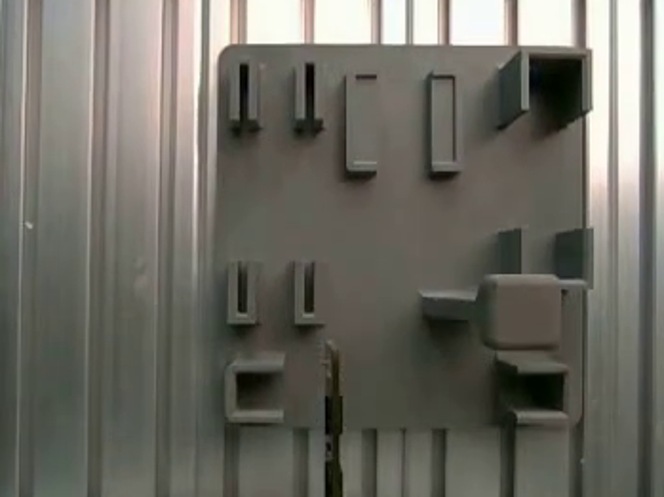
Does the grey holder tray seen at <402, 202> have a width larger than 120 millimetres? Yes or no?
yes
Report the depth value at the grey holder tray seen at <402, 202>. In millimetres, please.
about 427 millimetres
